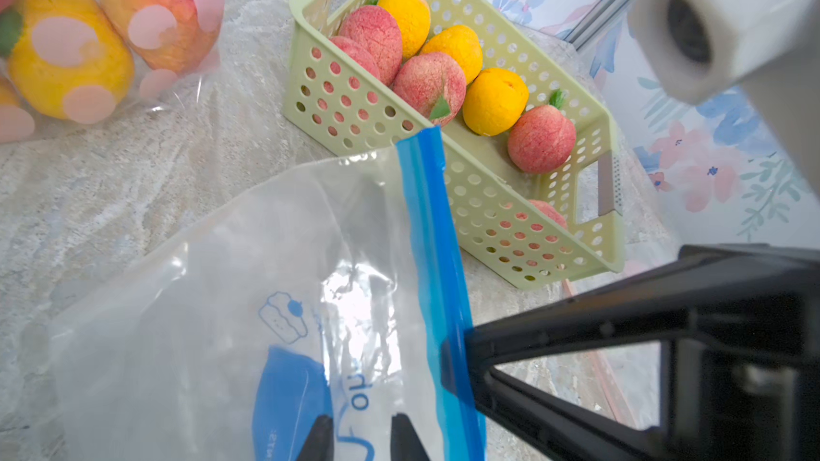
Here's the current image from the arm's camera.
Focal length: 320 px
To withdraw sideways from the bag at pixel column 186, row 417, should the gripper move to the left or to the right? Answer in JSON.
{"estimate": "right"}
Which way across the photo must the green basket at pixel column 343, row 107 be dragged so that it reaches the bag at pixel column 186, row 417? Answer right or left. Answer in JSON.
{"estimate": "left"}
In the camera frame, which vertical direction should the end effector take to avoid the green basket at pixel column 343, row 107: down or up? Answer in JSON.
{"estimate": "down"}
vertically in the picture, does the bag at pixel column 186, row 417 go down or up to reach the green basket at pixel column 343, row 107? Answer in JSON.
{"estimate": "up"}
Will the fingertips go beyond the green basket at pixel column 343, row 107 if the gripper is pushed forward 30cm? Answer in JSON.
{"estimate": true}
